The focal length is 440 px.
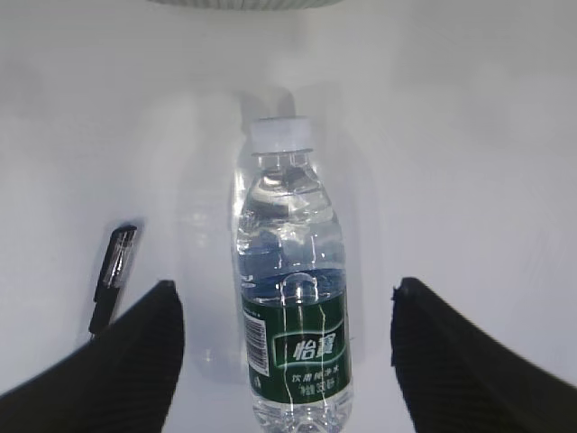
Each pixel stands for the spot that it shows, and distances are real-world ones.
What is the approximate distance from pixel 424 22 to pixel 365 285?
0.168 metres

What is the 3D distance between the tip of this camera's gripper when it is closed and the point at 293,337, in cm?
11.7

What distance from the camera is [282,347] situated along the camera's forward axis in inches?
9.05

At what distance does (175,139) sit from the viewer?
0.261m

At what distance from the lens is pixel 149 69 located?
0.828 ft

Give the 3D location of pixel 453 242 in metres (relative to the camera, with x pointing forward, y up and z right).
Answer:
(0.296, -0.028, 0.109)

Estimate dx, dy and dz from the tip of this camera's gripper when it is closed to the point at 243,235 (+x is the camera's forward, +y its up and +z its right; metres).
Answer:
(0.121, 0.006, -0.024)

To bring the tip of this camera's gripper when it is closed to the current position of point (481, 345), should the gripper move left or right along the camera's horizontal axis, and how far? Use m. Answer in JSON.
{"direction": "right", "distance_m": 0.037}

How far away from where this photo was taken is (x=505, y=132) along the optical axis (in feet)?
0.942

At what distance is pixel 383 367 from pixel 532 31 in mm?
239

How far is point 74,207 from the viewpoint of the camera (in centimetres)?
25.9

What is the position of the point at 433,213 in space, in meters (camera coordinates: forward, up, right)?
(0.290, -0.009, 0.093)

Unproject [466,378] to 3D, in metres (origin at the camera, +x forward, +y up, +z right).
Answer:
(0.076, -0.030, 0.030)

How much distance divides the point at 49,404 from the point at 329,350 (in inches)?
7.26

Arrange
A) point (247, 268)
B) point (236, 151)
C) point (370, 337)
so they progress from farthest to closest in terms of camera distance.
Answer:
point (370, 337)
point (236, 151)
point (247, 268)

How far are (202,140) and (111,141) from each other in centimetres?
5.1

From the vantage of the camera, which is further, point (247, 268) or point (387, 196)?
point (387, 196)

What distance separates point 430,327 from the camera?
3.61 inches

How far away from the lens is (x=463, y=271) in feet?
0.984

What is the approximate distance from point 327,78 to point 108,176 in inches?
5.57

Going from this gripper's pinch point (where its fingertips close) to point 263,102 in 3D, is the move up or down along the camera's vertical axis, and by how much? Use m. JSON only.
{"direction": "up", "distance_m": 0.084}

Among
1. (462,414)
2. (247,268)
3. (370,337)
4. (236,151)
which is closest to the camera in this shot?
(462,414)

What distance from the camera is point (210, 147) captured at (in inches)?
10.40

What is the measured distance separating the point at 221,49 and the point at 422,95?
125mm

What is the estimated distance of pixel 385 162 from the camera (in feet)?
0.920

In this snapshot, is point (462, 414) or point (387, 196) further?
point (387, 196)

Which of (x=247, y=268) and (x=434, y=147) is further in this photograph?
(x=434, y=147)
